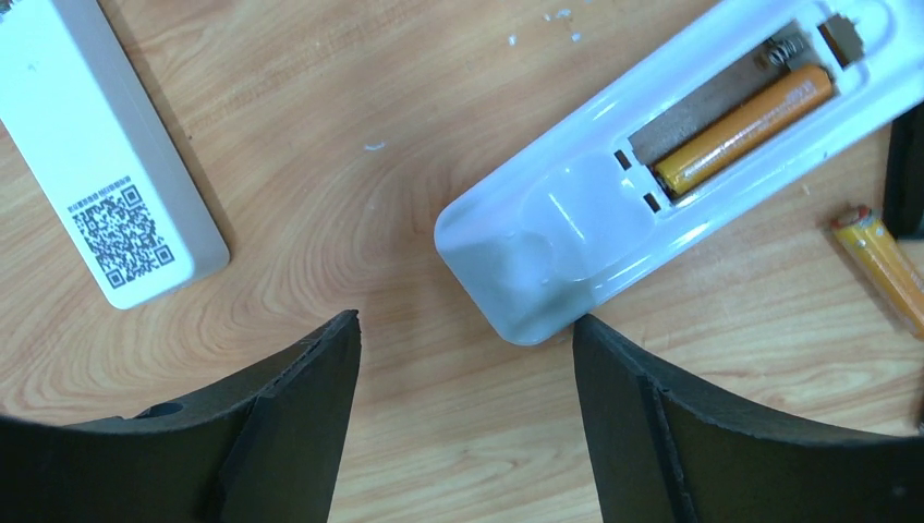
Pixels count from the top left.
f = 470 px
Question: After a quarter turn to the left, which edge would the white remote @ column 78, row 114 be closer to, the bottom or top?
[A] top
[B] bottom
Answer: [B] bottom

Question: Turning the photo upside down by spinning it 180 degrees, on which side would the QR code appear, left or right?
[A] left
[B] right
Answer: [B] right

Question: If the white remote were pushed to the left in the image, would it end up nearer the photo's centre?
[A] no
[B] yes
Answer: [A] no

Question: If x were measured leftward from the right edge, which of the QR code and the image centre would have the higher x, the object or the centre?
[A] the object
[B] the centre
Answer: [A] the object

